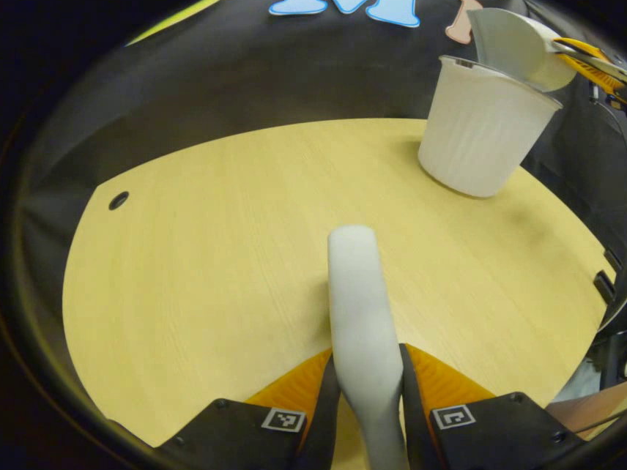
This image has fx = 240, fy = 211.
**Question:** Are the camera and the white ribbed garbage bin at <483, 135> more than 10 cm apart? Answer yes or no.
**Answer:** yes

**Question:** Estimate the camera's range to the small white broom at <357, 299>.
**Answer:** 13.1 cm

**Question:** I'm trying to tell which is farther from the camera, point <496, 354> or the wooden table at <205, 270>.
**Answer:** the wooden table at <205, 270>

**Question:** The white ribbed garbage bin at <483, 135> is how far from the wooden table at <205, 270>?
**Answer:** 43.3 cm

